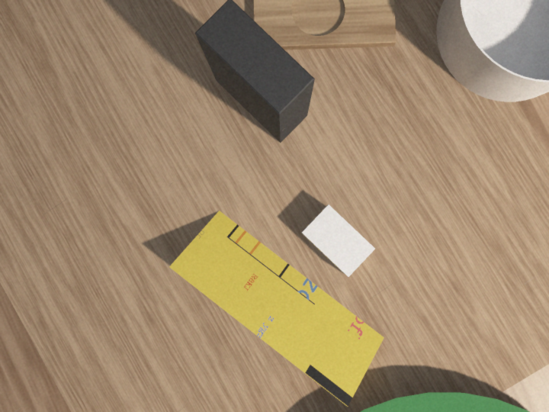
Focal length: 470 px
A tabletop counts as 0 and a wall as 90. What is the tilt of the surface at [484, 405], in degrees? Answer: 23 degrees.
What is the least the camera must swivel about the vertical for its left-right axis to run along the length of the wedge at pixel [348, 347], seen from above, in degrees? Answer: 37 degrees.
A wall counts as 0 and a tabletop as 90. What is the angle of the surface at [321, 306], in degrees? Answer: 62 degrees.
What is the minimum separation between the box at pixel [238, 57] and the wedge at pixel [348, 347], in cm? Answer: 6.9 cm.
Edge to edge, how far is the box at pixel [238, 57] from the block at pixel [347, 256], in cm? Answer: 5.9 cm.
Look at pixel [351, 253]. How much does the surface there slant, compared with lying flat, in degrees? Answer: 0 degrees.
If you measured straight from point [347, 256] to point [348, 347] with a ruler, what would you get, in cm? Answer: 6.6 cm.
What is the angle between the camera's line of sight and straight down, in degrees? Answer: 3 degrees.
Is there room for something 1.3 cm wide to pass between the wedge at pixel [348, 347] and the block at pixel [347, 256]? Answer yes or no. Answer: Yes.
